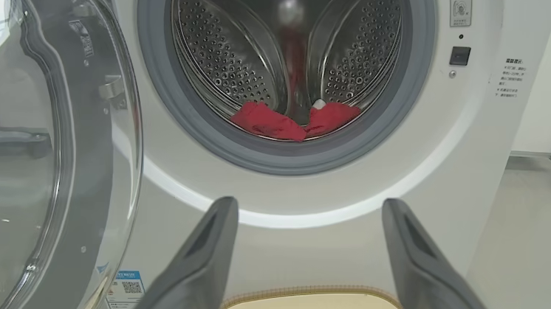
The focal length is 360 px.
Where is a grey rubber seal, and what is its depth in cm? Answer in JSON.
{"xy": [269, 156], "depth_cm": 46.6}
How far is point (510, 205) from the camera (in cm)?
98.0
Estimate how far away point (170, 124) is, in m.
0.44
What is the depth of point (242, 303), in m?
0.48
